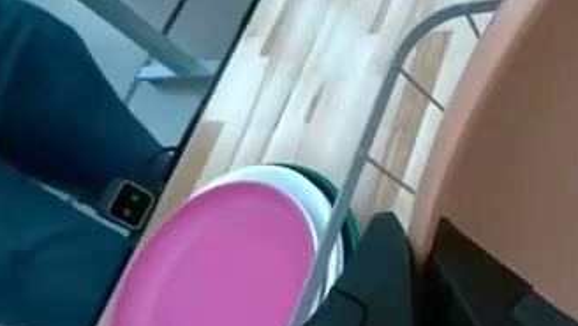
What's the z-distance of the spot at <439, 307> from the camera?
About 8.3 cm.
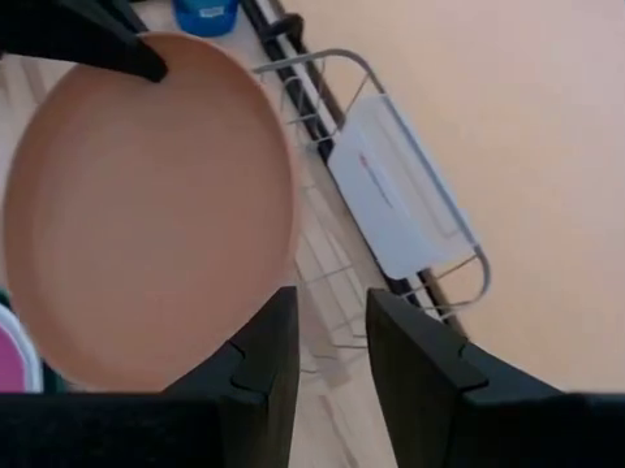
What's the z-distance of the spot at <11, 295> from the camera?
About 22.7 cm.
